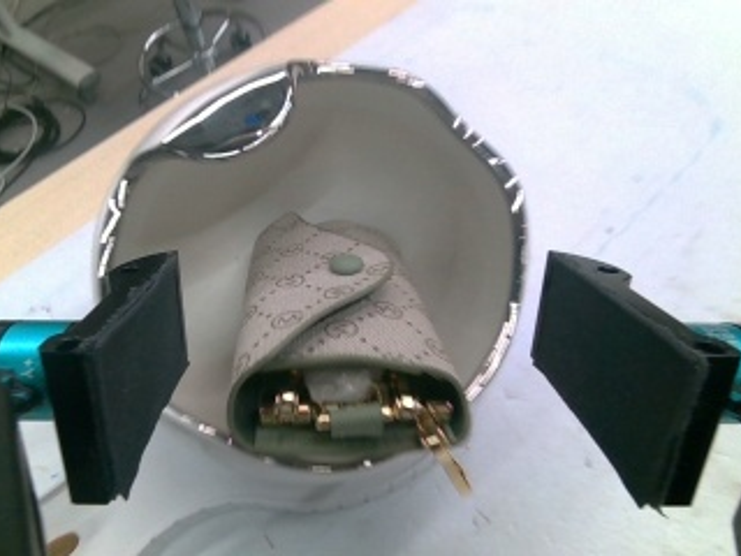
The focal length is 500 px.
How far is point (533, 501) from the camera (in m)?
0.189
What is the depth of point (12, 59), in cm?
149.6
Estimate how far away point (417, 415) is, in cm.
12.7
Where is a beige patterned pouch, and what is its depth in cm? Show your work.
Location: (346, 397)
Opposite edges: (241, 330), (447, 363)
Size in pixels = √((447 - 241)² + (363 - 330)²) = 209 px
Physical size ≈ 5.7 cm
Distance = focal length · physical size / size in pixels = 500 · 5.7 / 209 = 13.6 cm
